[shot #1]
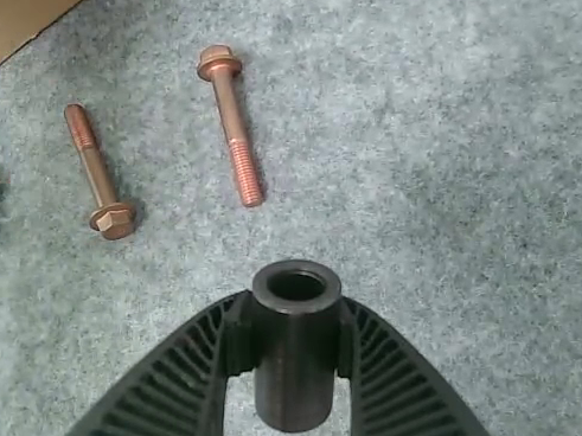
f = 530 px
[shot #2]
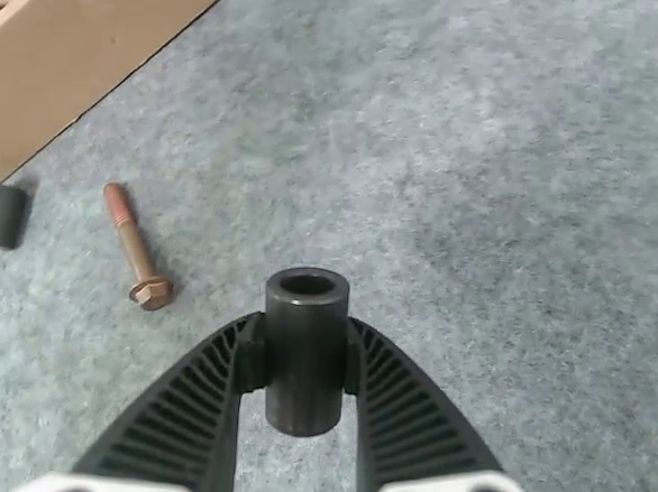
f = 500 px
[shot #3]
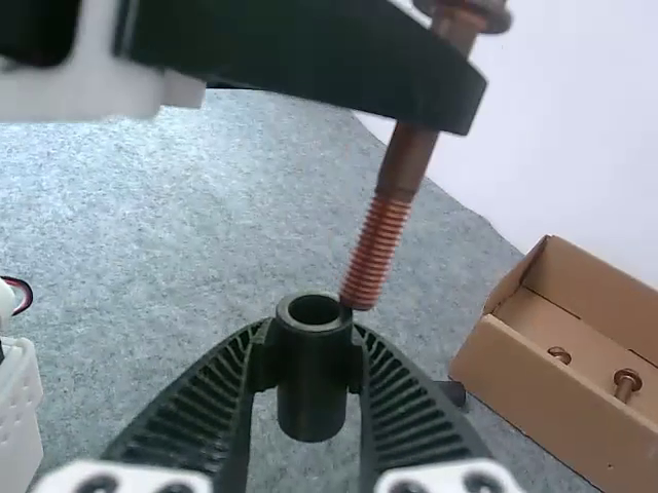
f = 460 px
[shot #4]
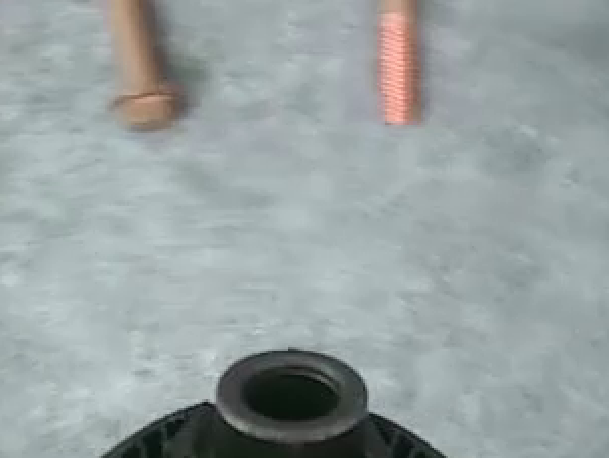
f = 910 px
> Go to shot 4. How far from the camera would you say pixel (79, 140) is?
27 cm
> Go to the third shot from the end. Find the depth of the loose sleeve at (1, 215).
27 cm
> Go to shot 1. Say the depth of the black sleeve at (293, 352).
12 cm
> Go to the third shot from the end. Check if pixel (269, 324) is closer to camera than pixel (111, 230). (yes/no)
yes
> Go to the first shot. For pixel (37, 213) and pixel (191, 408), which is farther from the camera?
pixel (37, 213)
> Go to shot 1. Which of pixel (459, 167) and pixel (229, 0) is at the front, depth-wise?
pixel (459, 167)
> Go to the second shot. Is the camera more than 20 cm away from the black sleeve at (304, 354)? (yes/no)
no
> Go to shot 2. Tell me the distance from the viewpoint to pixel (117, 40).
27 cm
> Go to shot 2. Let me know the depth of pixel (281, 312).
10 cm
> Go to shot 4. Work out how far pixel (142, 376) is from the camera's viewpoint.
27 cm
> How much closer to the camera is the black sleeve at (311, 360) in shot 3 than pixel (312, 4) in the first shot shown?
14 cm
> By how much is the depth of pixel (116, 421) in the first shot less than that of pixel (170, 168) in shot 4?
17 cm
